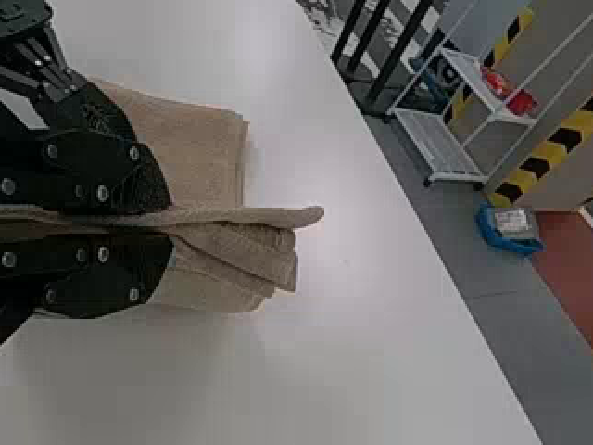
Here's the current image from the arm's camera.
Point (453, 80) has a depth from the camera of 98 inches.
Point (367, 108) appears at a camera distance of 93 inches.
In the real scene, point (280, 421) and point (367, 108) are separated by 89 inches, point to point.
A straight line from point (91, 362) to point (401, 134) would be 90 inches long.
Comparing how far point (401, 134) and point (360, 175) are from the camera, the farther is point (401, 134).
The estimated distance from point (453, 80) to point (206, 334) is 103 inches.
